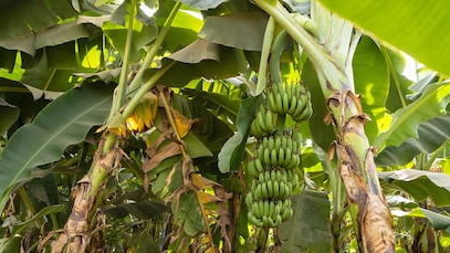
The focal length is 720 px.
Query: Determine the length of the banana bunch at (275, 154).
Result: 0.9m
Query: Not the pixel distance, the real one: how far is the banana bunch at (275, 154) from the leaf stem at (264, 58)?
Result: 0.7m
